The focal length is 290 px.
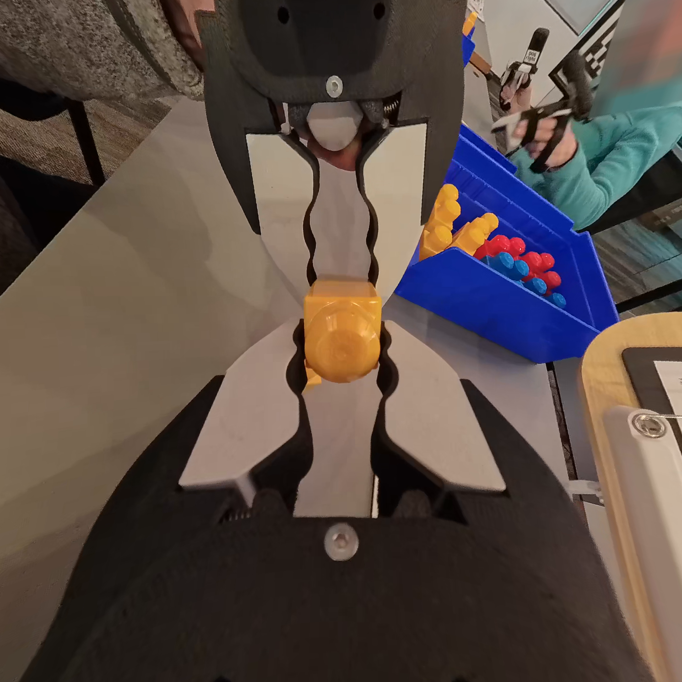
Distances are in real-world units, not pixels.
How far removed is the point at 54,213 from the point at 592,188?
3.785 ft

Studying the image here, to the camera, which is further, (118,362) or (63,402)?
(118,362)

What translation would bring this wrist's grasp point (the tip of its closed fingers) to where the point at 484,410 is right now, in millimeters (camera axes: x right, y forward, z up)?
(41, -63, -27)

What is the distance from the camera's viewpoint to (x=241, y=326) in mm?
251

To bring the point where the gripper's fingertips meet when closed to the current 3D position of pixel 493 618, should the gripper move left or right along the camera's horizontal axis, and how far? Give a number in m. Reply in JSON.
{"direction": "right", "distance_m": 0.022}

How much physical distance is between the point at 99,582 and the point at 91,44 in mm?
291

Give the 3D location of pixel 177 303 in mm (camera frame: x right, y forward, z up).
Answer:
(-134, 234, 31)

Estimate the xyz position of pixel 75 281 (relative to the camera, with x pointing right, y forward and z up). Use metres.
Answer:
(-0.193, 0.208, 0.044)

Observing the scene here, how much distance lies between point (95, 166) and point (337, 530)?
954 mm

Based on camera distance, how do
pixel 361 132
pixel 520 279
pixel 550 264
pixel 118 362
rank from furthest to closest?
pixel 550 264, pixel 520 279, pixel 118 362, pixel 361 132

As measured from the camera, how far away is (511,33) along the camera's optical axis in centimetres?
332.5

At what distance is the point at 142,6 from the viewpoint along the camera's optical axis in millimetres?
143

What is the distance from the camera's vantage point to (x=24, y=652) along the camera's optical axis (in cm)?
14.0

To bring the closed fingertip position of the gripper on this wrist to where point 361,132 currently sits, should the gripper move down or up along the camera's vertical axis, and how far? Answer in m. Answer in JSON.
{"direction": "up", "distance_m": 0.093}

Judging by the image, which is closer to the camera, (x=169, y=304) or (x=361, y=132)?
(x=361, y=132)

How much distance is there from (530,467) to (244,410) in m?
0.074

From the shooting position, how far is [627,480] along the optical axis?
0.133m

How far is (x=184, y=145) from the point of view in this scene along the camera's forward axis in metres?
0.296

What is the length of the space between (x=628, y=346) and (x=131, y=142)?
161.8cm

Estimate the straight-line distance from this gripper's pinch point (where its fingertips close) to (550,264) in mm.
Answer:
463

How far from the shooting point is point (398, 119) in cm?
11.1

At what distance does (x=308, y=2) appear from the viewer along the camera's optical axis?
89mm

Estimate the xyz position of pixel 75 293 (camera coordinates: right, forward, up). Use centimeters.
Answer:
(-19.0, 20.5, 3.4)

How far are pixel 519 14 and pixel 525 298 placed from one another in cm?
497.8

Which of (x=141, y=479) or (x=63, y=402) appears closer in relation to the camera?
(x=141, y=479)

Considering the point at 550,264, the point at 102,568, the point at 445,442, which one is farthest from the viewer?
the point at 550,264

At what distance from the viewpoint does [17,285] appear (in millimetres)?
192
